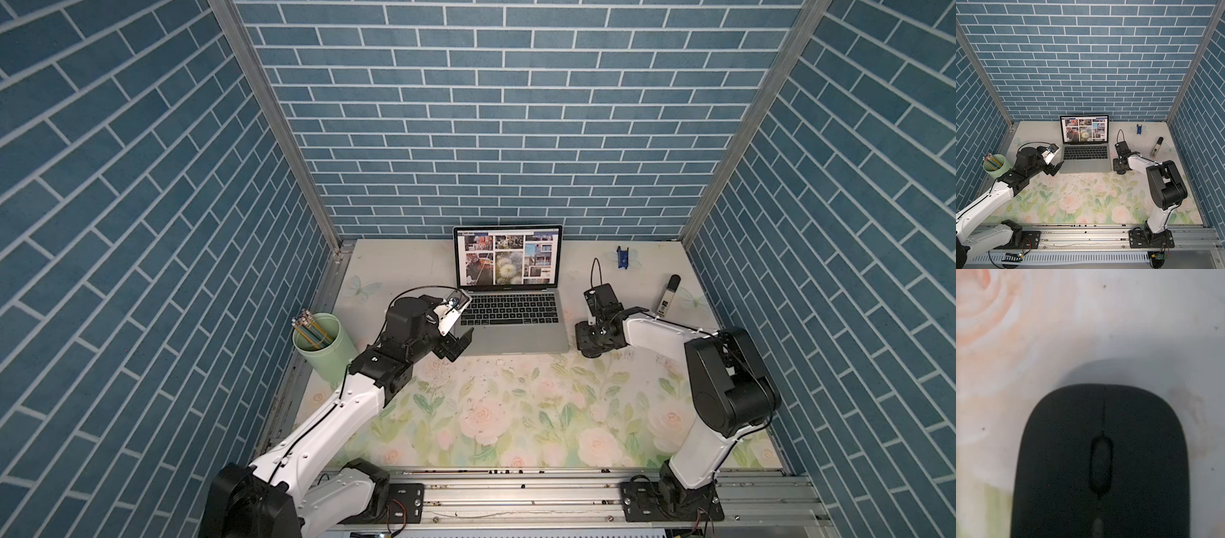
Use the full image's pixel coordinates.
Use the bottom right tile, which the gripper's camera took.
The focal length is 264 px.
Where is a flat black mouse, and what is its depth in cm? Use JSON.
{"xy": [1100, 463], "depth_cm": 7.7}
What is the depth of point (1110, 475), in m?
0.08
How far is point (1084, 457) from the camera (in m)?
0.08
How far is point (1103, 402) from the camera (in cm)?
8.1
